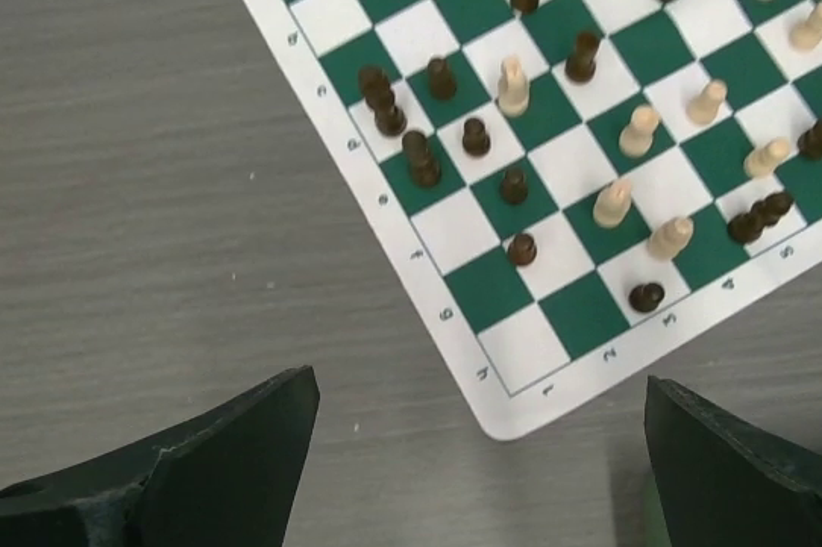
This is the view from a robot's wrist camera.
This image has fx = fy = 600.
Prompt: Which way, left or right, would I slide the gripper in a photo edit to move it toward the dark pawn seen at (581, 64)?
Response: Right.

Prompt: If the dark pawn were slid sideways to the nearer side edge of the photo, which edge would it reach, left or right?
Response: Right.

